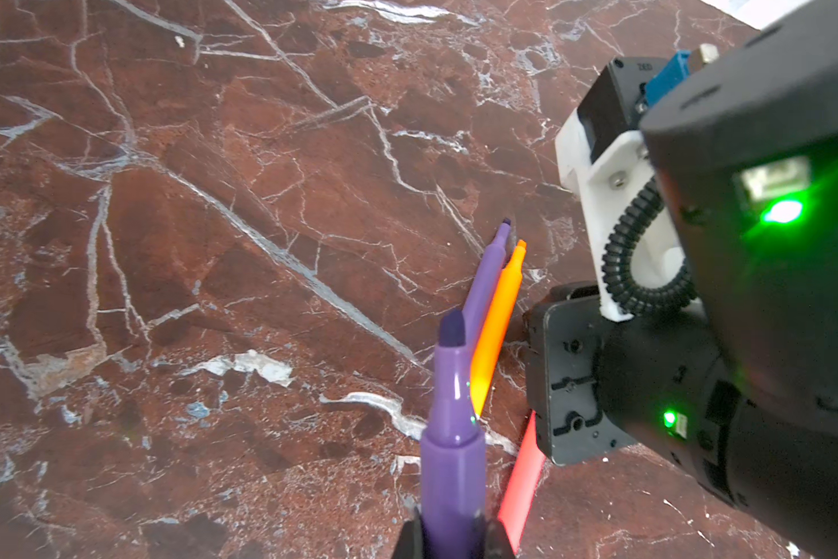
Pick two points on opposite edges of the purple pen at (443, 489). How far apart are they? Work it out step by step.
Physical size ≈ 1.3 cm
Edges: (421, 489), (485, 489)
Apparent size = 485 − 421 = 64 px
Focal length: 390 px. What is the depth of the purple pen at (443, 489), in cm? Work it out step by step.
Depth = focal length × physical size ÷ apparent size = 390 × 1.3 ÷ 64 = 7.9 cm
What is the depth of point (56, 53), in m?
0.236
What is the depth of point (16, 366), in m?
0.191
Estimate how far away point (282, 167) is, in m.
0.251
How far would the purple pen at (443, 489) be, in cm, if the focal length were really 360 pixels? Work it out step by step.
Depth = focal length × physical size ÷ apparent size = 360 × 1.3 ÷ 64 = 7.3 cm
